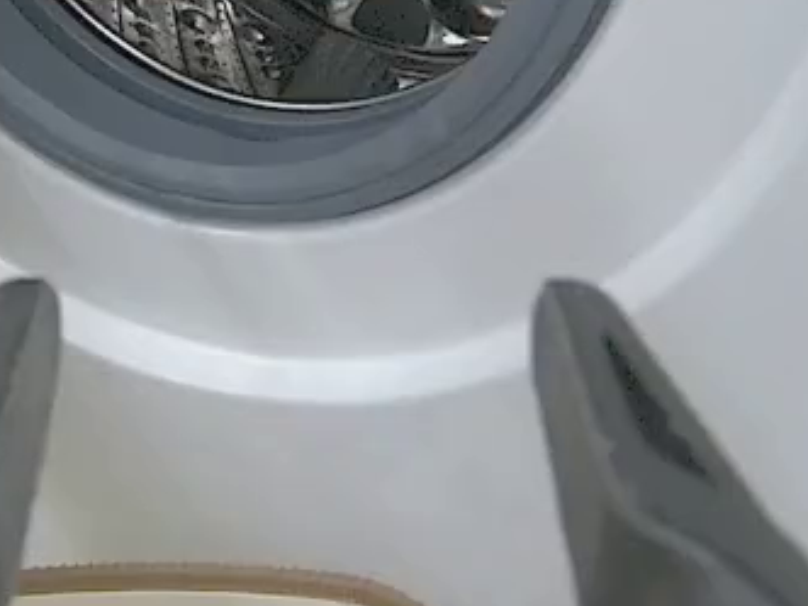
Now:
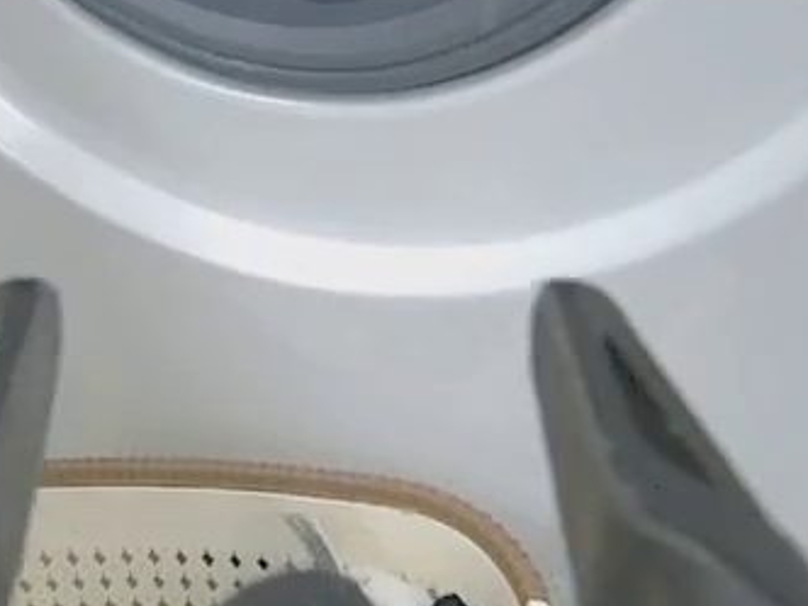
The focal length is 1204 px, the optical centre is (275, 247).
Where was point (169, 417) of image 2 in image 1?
[122, 525]
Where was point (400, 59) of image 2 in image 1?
[324, 192]
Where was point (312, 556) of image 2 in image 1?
out of view
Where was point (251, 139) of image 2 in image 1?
[194, 265]
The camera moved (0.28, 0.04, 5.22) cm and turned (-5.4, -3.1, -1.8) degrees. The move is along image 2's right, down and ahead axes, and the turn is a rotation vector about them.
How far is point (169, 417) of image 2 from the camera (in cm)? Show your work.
In image 1: (122, 525)
Lens distortion: small
With the camera's turn undone = (122, 525) rotated by (5.4, 3.1, 1.8) degrees = (183, 403)
Shift in x = 183 - 169 = 14 px
Pixels from centre = 183 - 275 = -92 px
Depth = (focal length * move right - pixels from centre * move ahead) / shift = (1204 * 0.28 - (-92) * 5.22) / 14 = (337.12 - (-480.24)) / 14 = 817.36 / 14 = 58.4 cm
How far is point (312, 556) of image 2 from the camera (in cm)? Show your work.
In image 1: out of view, so can't triangulate
Depth by eye: about 49.9 cm
